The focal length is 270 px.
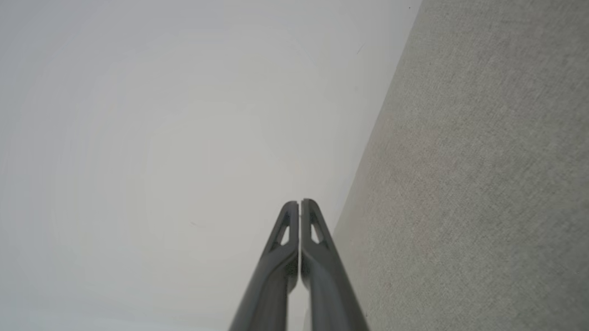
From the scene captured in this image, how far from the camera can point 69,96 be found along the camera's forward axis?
513 millimetres

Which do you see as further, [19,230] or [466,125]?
[19,230]

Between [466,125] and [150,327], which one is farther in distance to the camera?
[150,327]

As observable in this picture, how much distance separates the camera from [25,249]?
682 mm

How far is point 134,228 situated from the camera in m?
0.70

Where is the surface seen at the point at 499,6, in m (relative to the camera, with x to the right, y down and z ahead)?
(0.145, -0.113, 0.187)

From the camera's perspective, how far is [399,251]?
0.867 feet

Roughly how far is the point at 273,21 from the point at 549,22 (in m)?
0.43

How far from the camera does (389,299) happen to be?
267mm

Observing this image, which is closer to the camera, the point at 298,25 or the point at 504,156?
the point at 504,156

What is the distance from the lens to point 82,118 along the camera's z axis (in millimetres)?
540

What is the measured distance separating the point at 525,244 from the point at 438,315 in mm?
89

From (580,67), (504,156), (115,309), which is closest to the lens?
(580,67)

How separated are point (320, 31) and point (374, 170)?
0.993 feet

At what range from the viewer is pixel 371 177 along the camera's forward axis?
370 mm

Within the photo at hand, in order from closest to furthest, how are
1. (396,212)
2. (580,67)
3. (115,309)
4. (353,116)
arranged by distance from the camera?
(580,67) → (396,212) → (353,116) → (115,309)

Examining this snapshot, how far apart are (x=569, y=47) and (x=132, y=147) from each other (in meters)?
0.67

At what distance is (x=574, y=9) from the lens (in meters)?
0.13

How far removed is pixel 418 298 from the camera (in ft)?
0.74

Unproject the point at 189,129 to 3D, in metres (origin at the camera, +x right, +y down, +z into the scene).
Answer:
(-0.221, -0.076, 0.583)

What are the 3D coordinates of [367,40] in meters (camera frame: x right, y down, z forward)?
(0.141, -0.238, 0.519)

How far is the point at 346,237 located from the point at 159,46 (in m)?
0.47

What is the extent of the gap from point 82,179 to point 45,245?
24.3 cm
